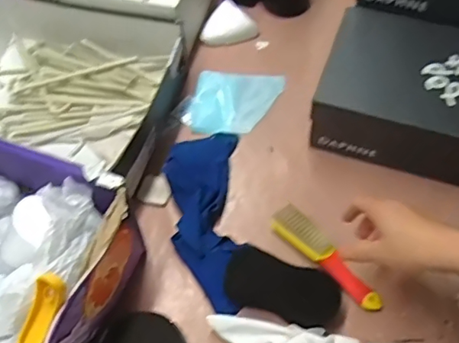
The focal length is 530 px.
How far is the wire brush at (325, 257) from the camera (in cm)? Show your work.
Edges: (276, 212), (382, 306)
Physical size across the view: about 16.7 cm
Apparent size = sqrt((382 - 276)^2 + (306 - 212)^2) = 142 px
Depth = focal length * physical size / apparent size = 530 * 16.7 / 142 = 62.3 cm
